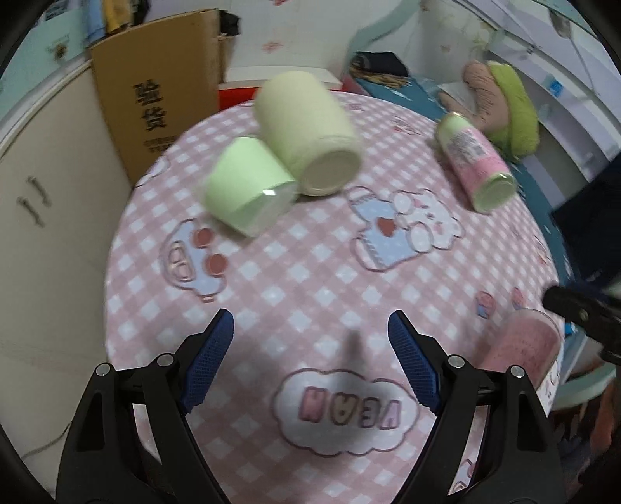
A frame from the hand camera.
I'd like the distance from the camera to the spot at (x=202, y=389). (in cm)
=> 7.3cm
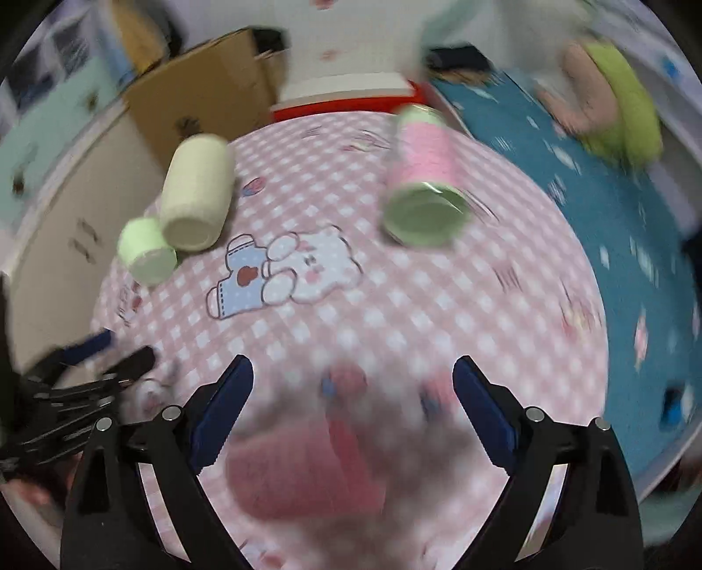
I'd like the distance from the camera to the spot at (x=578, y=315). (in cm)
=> 17.6cm
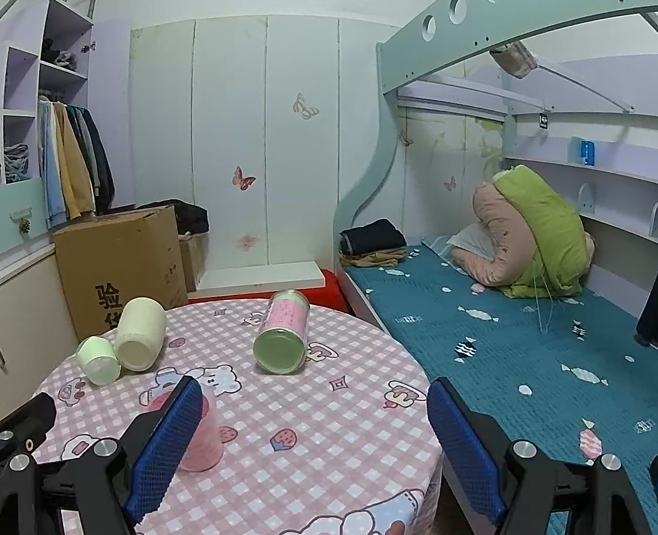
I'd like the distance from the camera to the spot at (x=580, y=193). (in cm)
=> 127.6cm
